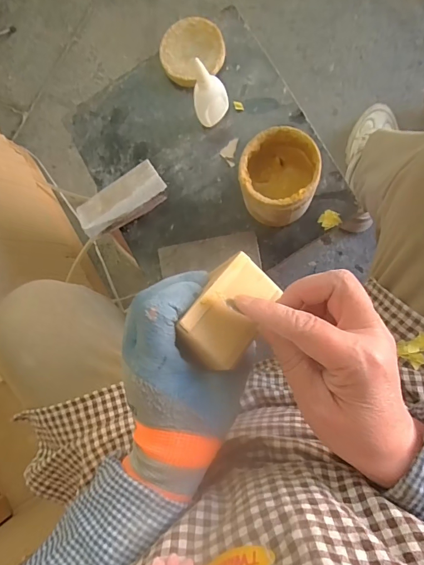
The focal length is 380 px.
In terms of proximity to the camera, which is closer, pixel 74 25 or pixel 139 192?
pixel 139 192

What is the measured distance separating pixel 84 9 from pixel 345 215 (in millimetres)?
915

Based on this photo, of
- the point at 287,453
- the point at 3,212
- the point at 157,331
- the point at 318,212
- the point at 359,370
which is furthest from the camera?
the point at 3,212

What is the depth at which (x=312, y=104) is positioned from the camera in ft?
2.765

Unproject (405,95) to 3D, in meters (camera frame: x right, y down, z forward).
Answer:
(0.408, -0.394, 0.806)

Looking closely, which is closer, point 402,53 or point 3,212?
point 3,212

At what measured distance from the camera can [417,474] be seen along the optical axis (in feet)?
0.749

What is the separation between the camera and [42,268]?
72.8 cm

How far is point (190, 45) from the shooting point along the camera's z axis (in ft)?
1.609

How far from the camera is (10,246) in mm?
685

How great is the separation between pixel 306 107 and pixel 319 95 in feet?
0.126

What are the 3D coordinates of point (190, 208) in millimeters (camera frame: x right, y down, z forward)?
(-28, -95, 490)

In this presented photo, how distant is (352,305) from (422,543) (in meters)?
0.133

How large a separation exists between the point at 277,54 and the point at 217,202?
0.570 meters

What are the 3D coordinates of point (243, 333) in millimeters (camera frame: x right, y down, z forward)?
(22, 35, 265)

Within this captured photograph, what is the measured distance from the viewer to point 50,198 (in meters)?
0.853

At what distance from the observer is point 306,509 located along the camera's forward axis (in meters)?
0.221

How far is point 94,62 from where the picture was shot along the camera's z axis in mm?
945

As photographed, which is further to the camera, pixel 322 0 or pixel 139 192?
pixel 322 0

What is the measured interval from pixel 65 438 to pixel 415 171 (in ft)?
1.558

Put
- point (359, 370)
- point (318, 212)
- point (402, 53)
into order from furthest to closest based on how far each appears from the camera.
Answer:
point (402, 53)
point (318, 212)
point (359, 370)

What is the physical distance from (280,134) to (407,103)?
0.588 meters

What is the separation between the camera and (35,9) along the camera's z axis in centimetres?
97.9
